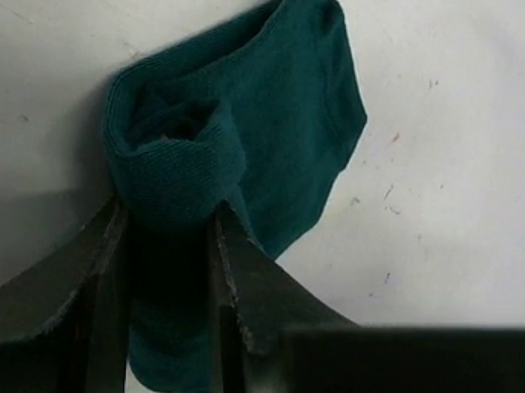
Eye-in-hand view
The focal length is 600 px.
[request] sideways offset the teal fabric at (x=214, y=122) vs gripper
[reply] About 1.0 cm to the right, I think.
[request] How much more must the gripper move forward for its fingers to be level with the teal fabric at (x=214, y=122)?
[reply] About 1.9 cm along the axis.
